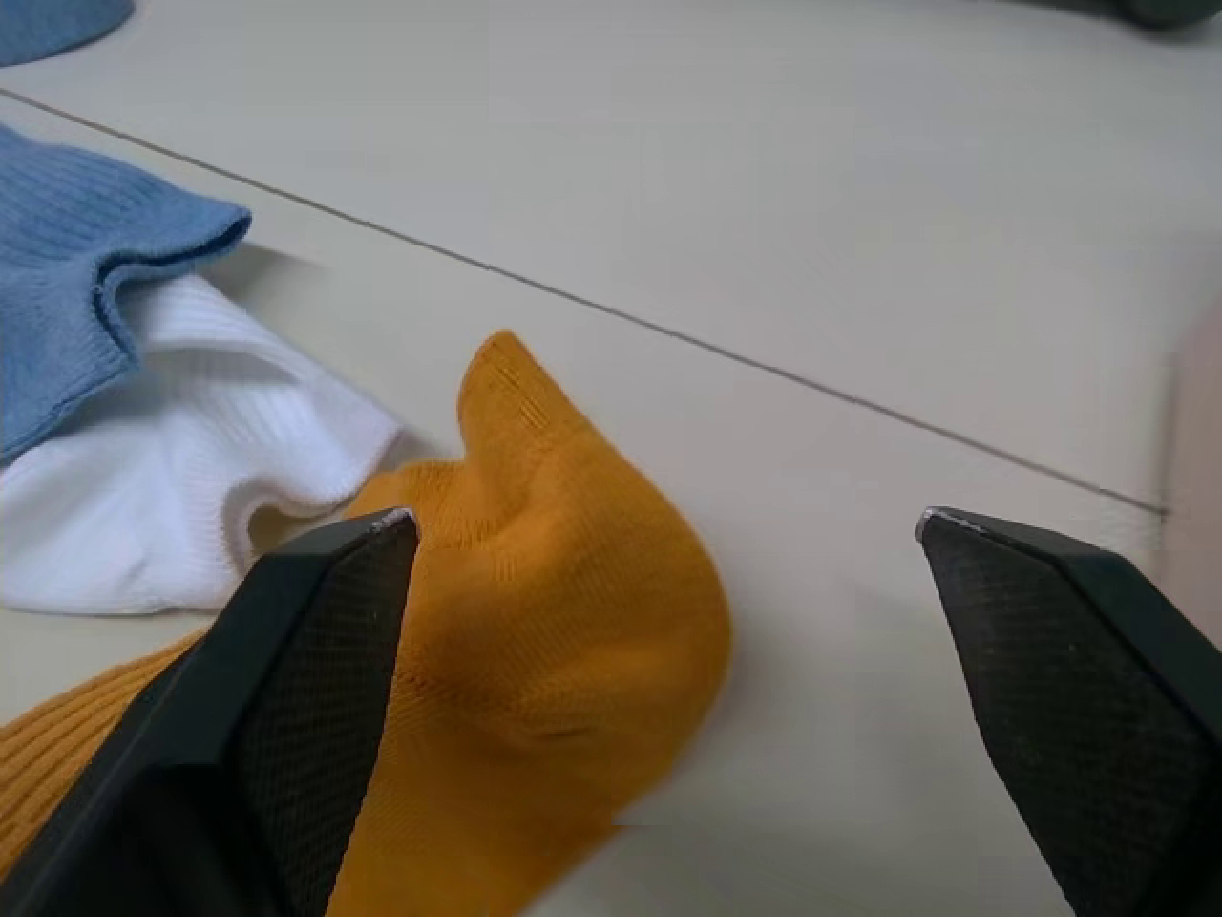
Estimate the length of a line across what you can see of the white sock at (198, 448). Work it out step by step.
Physical size: about 6.6 cm
Endpoints: (81, 613), (277, 340)
Apparent size = sqrt((277 - 81)^2 + (613 - 340)^2) = 336 px
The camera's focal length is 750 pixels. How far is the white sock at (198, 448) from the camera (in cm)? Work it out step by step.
Distance = focal length * physical size / apparent size = 750 * 6.6 / 336 = 14.7 cm
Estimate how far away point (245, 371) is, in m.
0.164
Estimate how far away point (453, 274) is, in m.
0.199
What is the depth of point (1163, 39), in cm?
29.2
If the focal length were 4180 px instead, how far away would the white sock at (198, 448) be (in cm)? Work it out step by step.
Distance = focal length * physical size / apparent size = 4180 * 6.6 / 336 = 82.1 cm
